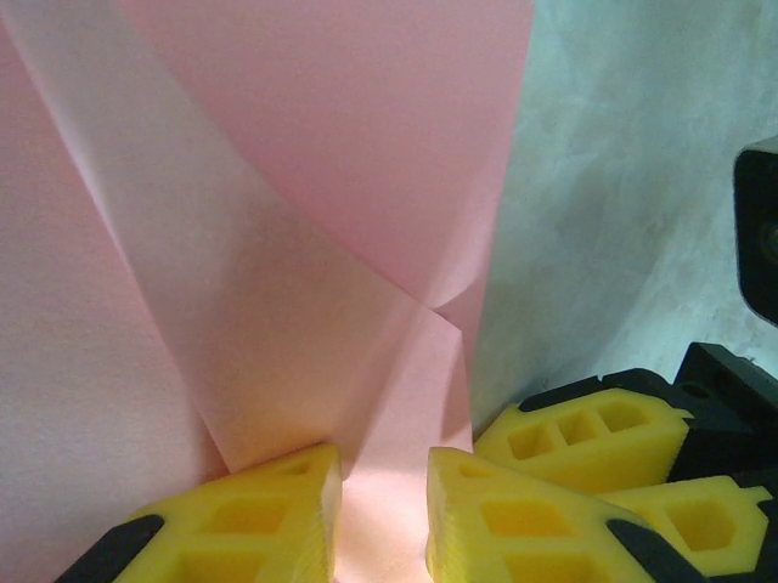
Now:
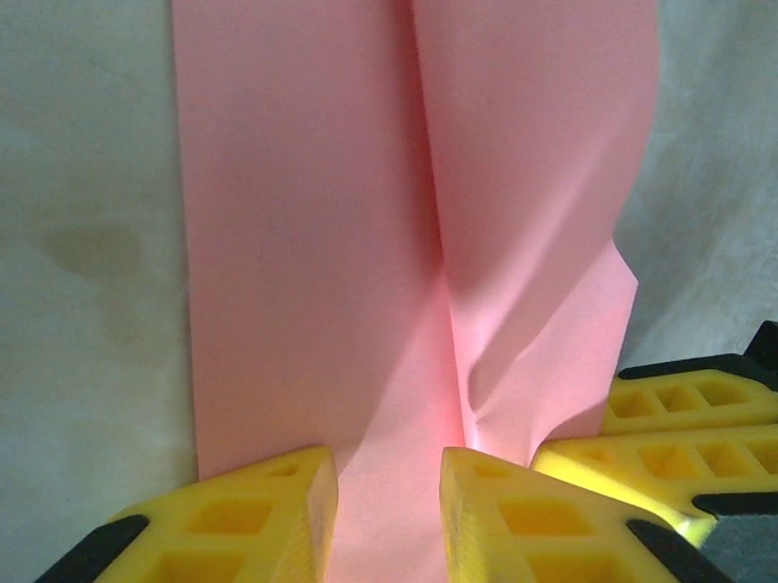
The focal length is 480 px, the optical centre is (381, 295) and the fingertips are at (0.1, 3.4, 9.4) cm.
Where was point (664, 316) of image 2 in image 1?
[609, 341]
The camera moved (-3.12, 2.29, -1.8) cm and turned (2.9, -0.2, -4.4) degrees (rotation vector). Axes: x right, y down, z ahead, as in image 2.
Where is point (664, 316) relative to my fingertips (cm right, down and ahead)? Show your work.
Same point in image 1: (609, 341)
Lens distortion: small
Without the rotation = (609, 341) rotated by (-2.9, 0.2, 4.4) degrees = (608, 383)
Shift in y = 383 - 316 = 67 px
Pixels from centre = 383 - 295 = 88 px
Depth = (focal length × move down - pixels from centre × move ahead) / shift = (480 × 2.29 - 88 × (-1.8)) / 67 = (1099.2 - (-158.4)) / 67 = 1257.6 / 67 = 18.8 cm
Right of the camera = (x - centre x) × depth / focal length = (664 - 381) × 18.8 / 480 = 11.1 cm
Down from the camera = (y - centre y) × depth / focal length = (316 - 295) × 18.8 / 480 = 0.8 cm
Offset = (right, down, depth) - fingertips = (11.1, 0.8, 18.8) - (0.1, 3.4, 9.4) = (11.0, -2.6, 9.4) cm
If I closed now, would that point be between the fingertips? no
